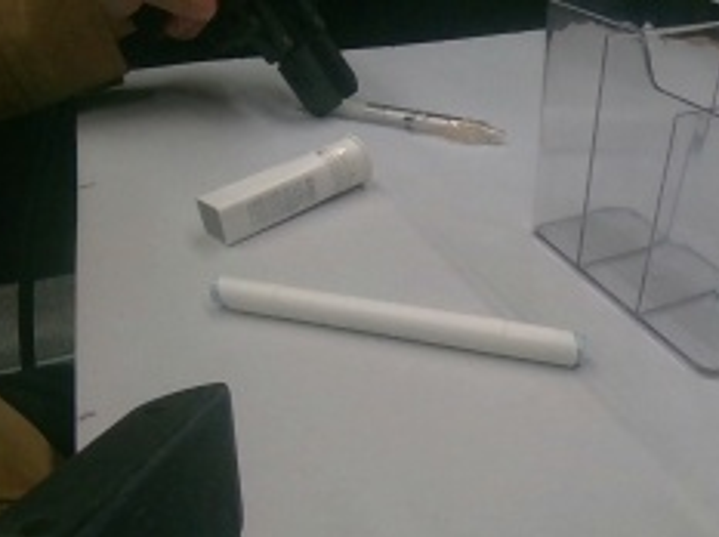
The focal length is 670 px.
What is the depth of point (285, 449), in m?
0.211
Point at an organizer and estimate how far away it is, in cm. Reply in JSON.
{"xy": [686, 202], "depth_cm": 22.2}
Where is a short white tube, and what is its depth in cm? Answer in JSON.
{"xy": [492, 334], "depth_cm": 24.2}
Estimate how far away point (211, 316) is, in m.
0.266
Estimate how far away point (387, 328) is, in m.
0.252
